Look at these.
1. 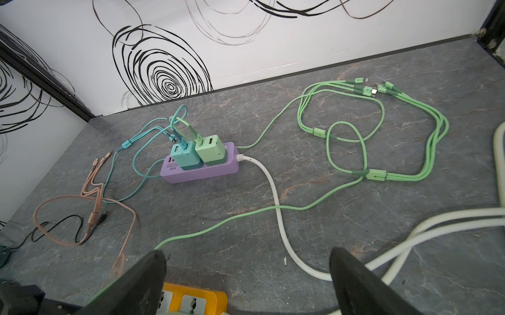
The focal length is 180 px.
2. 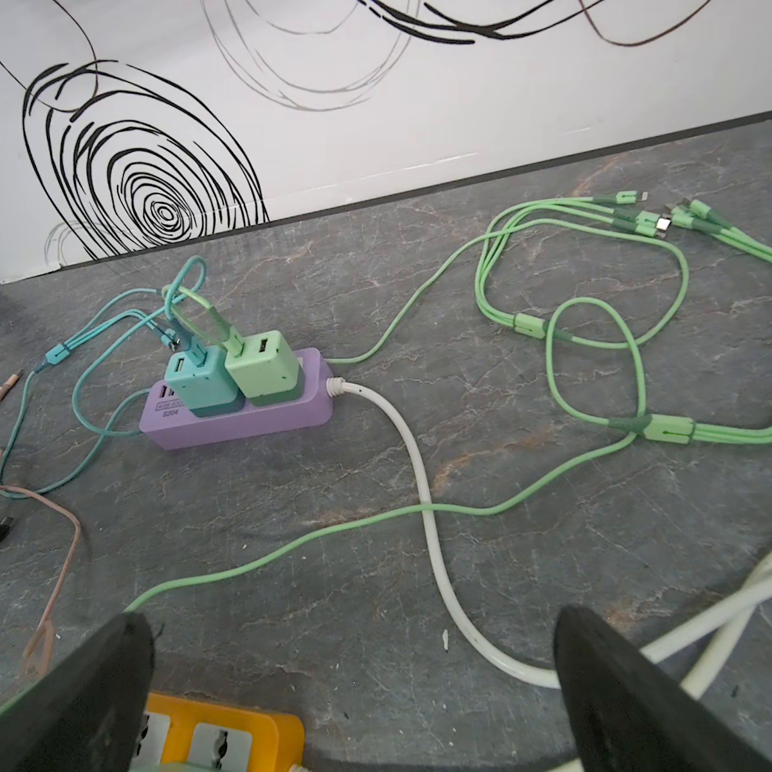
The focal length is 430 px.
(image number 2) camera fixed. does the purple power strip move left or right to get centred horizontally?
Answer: Right.
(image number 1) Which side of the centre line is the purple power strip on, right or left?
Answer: Left.
